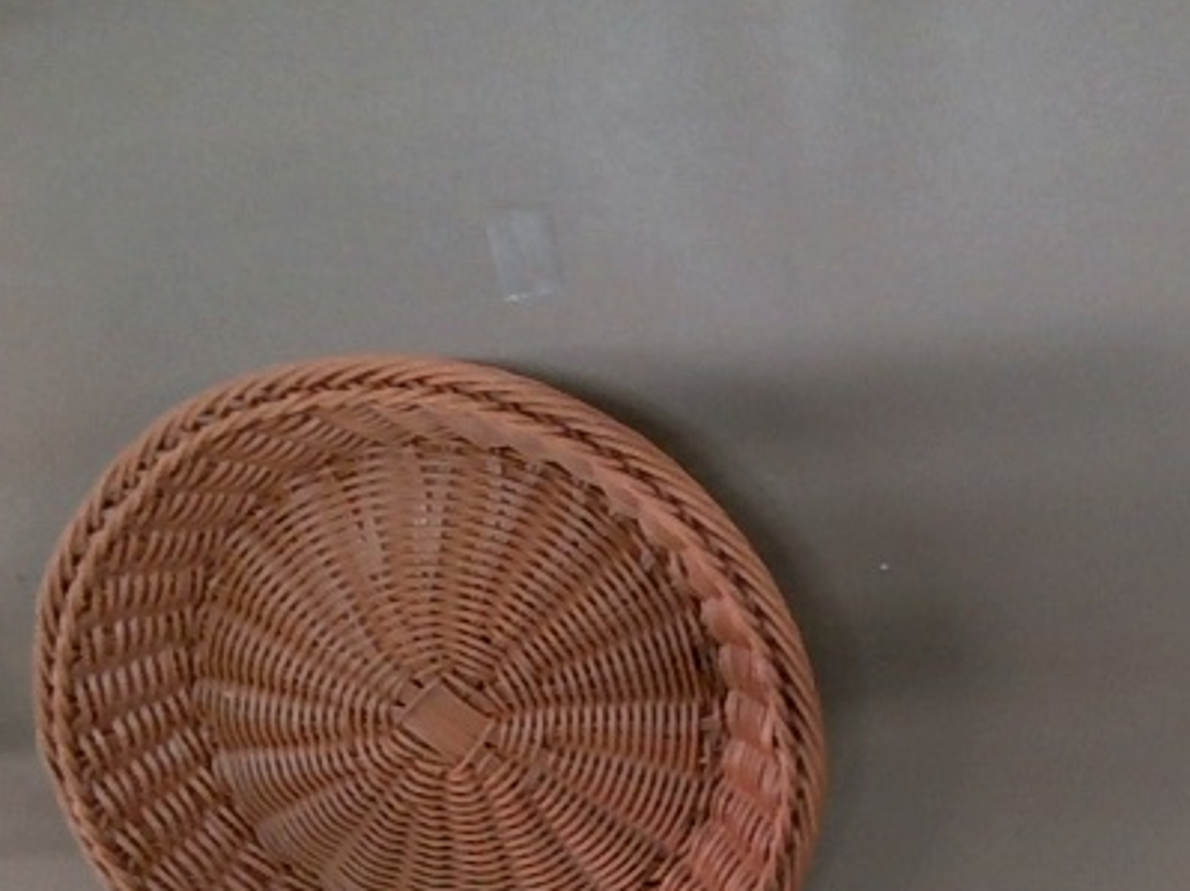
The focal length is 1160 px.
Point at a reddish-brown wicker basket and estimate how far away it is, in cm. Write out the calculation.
Location: (430, 698)
Edges: (40, 718), (818, 718)
Size in pixels = 818 - 40 = 778 px
Actual size ~ 29.2 cm
Distance = focal length * actual size / size in pixels = 1160 * 29.2 / 778 = 43.5 cm
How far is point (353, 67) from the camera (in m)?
0.405
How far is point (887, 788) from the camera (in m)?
0.481
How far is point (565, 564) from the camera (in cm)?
44.6
